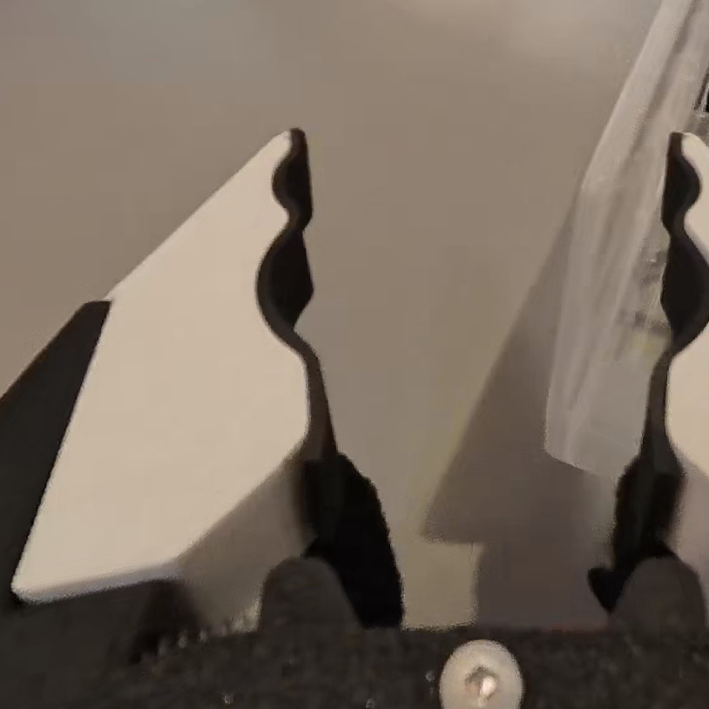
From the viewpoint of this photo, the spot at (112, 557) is 2.8 inches away.
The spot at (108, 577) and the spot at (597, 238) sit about 3.4 inches from each other.
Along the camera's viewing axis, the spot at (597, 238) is 4.6 inches out.
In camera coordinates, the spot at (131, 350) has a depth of 3.6 inches.
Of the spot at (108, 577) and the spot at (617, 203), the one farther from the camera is the spot at (617, 203).
